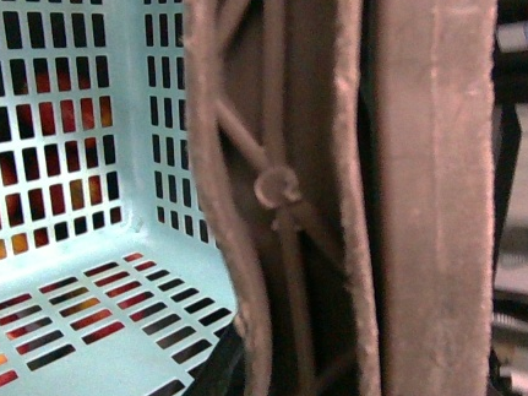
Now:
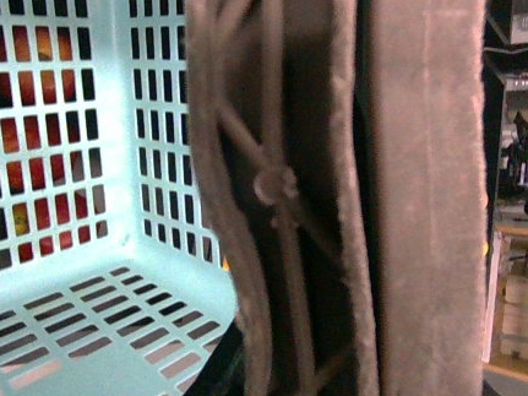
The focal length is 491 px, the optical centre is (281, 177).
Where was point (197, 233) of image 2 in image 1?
out of view
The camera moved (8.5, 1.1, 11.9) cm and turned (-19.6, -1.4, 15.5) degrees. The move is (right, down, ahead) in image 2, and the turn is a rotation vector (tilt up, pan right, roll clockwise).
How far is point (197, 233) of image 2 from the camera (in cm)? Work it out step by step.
In image 1: out of view, so can't triangulate
Depth by eye ≈ 32.5 cm
